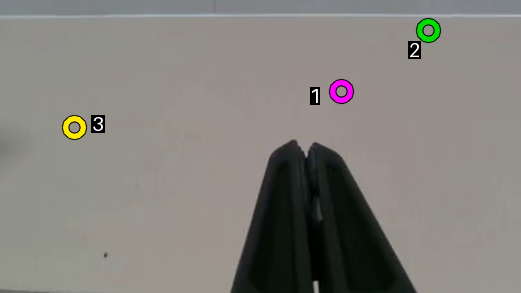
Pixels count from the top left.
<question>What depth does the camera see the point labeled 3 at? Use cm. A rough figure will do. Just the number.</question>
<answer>47</answer>
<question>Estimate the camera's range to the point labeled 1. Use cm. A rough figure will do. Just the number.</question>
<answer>51</answer>
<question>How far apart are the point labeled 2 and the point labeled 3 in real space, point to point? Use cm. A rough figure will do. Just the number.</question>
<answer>47</answer>
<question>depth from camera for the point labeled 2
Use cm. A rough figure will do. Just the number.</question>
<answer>61</answer>
